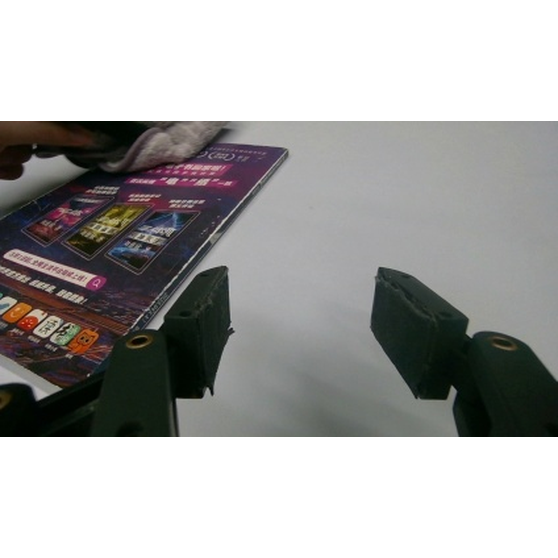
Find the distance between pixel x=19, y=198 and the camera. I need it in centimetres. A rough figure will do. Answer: 29 centimetres
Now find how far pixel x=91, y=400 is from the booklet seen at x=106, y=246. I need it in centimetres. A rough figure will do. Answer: 17 centimetres
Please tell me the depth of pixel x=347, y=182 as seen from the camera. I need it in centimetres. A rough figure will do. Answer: 24 centimetres
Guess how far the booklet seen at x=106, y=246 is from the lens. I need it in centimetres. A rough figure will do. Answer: 20 centimetres
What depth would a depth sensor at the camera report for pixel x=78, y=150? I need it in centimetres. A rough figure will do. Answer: 26 centimetres
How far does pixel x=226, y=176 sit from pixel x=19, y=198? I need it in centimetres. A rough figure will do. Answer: 22 centimetres
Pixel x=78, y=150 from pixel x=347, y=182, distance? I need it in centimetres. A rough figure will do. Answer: 25 centimetres
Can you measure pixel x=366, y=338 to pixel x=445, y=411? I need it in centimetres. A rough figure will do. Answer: 4 centimetres
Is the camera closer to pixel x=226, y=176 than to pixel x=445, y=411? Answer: no
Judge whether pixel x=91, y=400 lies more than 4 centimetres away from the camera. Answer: yes
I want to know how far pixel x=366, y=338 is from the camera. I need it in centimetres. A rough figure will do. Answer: 14 centimetres
